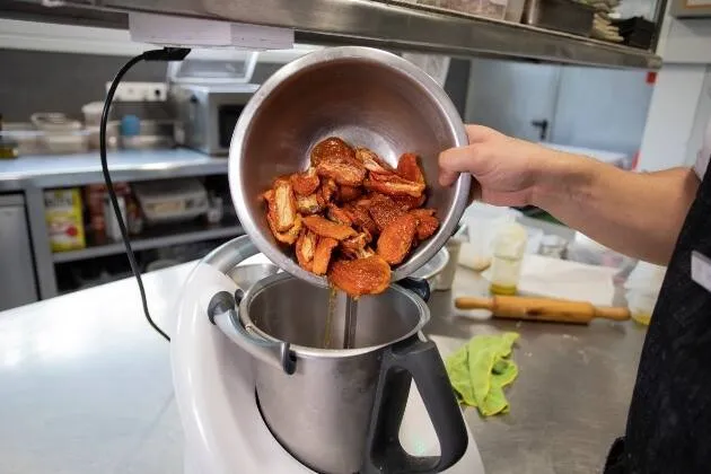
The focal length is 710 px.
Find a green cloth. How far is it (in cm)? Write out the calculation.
Pixel: (483, 372)
Edge pixels: (479, 411), (491, 335)
Size in the image = √((491 - 479)² + (411 - 335)²) = 77 px
Physical size ≈ 14.4 cm
Distance = focal length · physical size / size in the image = 710 · 14.4 / 77 = 132.8 cm
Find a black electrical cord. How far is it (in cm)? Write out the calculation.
Pixel: (104, 163)
Edge pixels: (135, 56), (149, 323)
Size in the image = √((149 - 135)² + (323 - 56)²) = 267 px
Physical size ≈ 40.1 cm
Distance = focal length · physical size / size in the image = 710 · 40.1 / 267 = 106.6 cm
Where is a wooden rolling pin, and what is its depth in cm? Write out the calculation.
Pixel: (541, 309)
Edge pixels: (455, 303), (629, 316)
Size in the image = √((629 - 455)² + (316 - 303)²) = 174 px
Physical size ≈ 38.1 cm
Distance = focal length · physical size / size in the image = 710 · 38.1 / 174 = 155.5 cm
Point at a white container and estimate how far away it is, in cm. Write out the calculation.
Pixel: (170, 200)
Edge pixels: (137, 199), (207, 200)
Size in the image = √((207 - 137)² + (200 - 199)²) = 70 px
Physical size ≈ 27.0 cm
Distance = focal length · physical size / size in the image = 710 · 27.0 / 70 = 273.9 cm
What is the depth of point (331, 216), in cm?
105.4
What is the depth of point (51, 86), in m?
2.790
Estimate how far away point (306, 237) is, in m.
1.012
